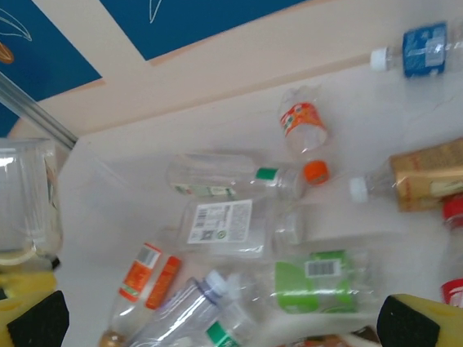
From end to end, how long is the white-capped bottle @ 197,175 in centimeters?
20.7 centimeters
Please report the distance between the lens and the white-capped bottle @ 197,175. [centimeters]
47.1 centimeters
